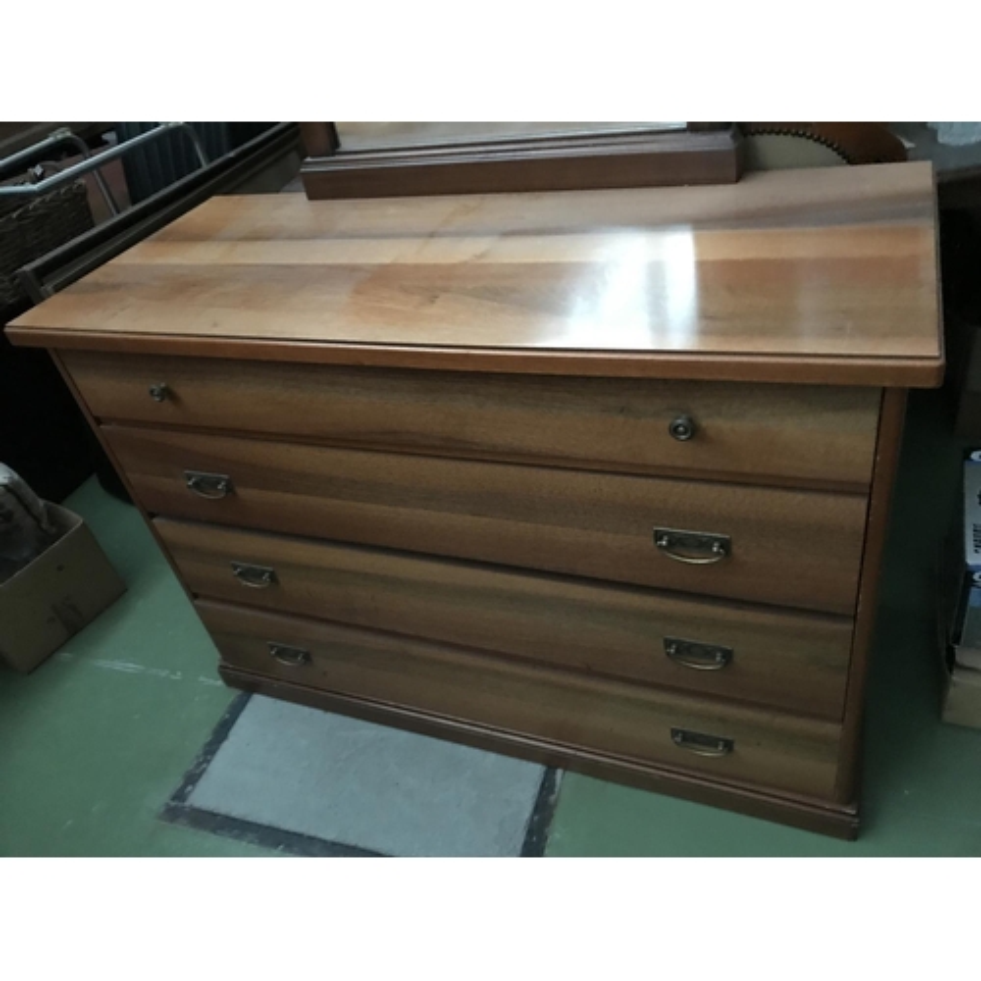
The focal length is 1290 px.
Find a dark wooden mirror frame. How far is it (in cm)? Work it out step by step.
Location: (520, 161)
Endpoints: (301, 173), (740, 154)
Span in pixels = sqrt((740 - 301)^2 + (173 - 154)^2) = 439 px
Actual span: about 64.9 cm
Depth = focal length * actual span / span in pixels = 1290 * 64.9 / 439 = 190.7 cm
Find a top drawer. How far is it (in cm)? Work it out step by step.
Location: (503, 416)
Endpoints: (73, 375), (874, 440)
Span in pixels = sqrt((874 - 73)^2 + (440 - 375)^2) = 804 px
Actual span: about 102.5 cm
Depth = focal length * actual span / span in pixels = 1290 * 102.5 / 804 = 164.5 cm
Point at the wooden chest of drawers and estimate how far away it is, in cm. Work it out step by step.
Location: (536, 464)
Endpoints: (10, 330), (881, 511)
Span in pixels = sqrt((881 - 10)^2 + (511 - 330)^2) = 890 px
Actual span: about 122.3 cm
Depth = focal length * actual span / span in pixels = 1290 * 122.3 / 890 = 177.3 cm
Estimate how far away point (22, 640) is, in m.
2.477
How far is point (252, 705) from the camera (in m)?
2.372
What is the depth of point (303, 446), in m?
1.850
